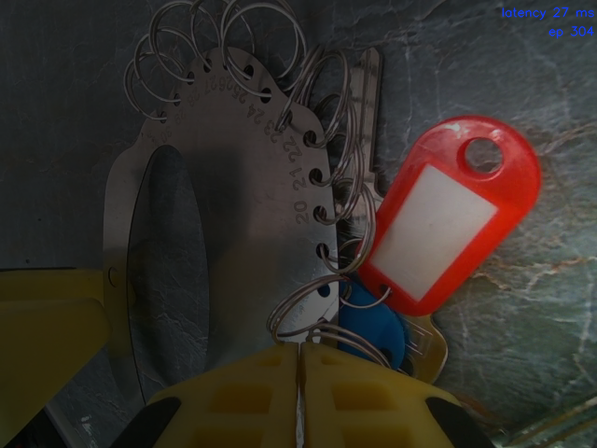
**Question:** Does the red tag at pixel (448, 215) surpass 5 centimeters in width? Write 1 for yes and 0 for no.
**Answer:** 0

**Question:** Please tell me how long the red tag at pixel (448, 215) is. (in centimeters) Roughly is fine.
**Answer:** 5

